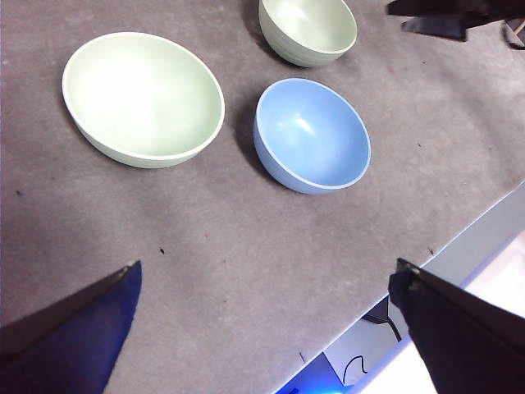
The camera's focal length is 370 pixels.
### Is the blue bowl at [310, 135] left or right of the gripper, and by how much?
right 5.0 centimeters

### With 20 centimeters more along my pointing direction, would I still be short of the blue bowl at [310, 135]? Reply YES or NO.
YES

